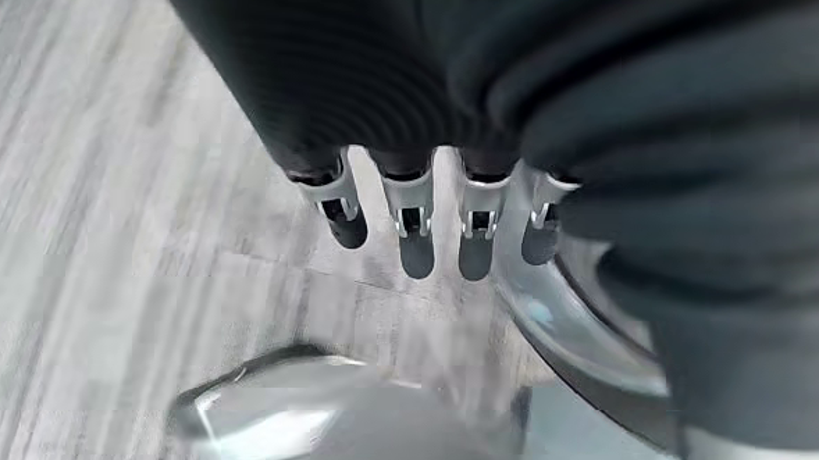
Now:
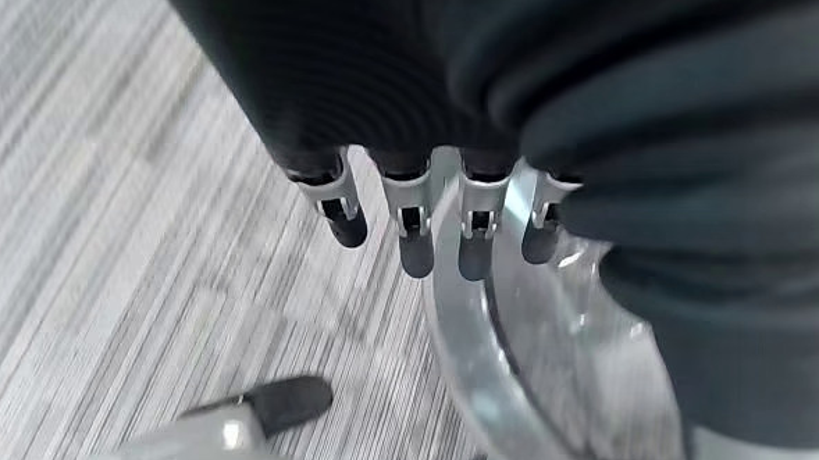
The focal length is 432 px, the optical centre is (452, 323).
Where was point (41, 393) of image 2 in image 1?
[89, 373]
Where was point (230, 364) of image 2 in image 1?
[265, 322]
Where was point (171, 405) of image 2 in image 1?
[216, 370]
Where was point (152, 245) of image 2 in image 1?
[166, 213]
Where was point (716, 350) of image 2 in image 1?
on the gripper
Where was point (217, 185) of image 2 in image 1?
[220, 141]
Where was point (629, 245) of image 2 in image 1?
on the gripper
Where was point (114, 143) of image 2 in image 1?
[109, 111]
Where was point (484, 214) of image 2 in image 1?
on the gripper
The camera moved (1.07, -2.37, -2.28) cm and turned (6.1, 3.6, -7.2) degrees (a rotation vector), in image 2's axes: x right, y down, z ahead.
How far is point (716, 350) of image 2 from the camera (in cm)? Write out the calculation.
Match in image 1: it moves with the camera, so can't triangulate
Depth ≈ 6.7 cm
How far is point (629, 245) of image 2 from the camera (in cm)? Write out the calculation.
Match in image 1: it moves with the camera, so can't triangulate
Depth ≈ 6.8 cm
